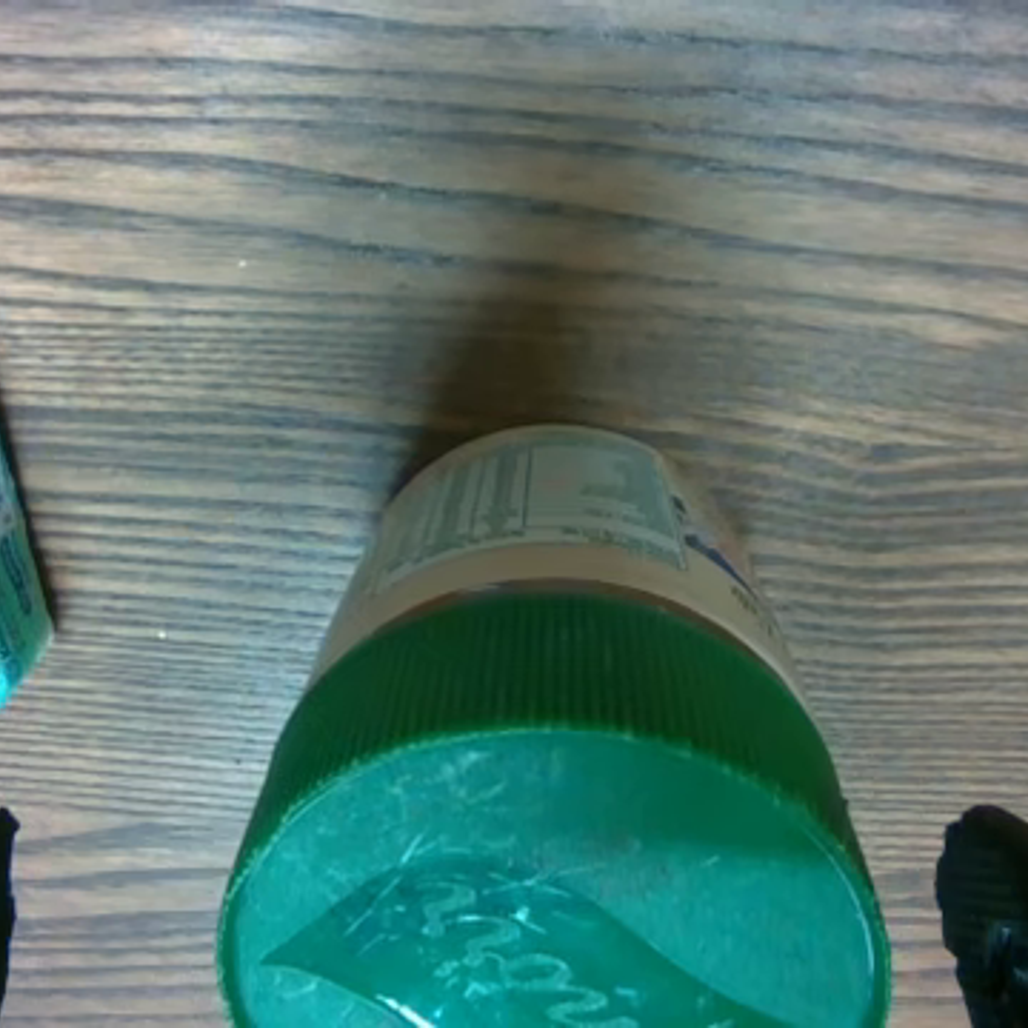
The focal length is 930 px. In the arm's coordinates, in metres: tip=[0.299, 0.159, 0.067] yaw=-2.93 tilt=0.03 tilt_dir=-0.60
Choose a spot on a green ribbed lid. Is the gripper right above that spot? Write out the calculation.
Green ribbed lid: at (549, 846)
Where the gripper would land: (498, 849)
Error right in the picture ≈ 0.004 m
Error up in the picture ≈ 0.011 m
Picture right, in the arm's axes = (cos(yaw), sin(yaw)) = (cos(-2.93), sin(-2.93)) = (-0.978, -0.210)
Picture up, in the arm's axes = (-sin(yaw), cos(yaw)) = (0.210, -0.978)
Move = error right × picture right + error up × picture up = 0.004 × (-0.978, -0.210) + 0.011 × (0.210, -0.978) = (-0.002, -0.012) m
Goal = tip + move = (0.299, 0.159) + (-0.002, -0.012) = (0.297, 0.147) m
Distance to move = √((-0.002)² + (-0.012)²) = 0.012 m
Lined up (within 0.02 m)? 0.012 < 0.02, so yes
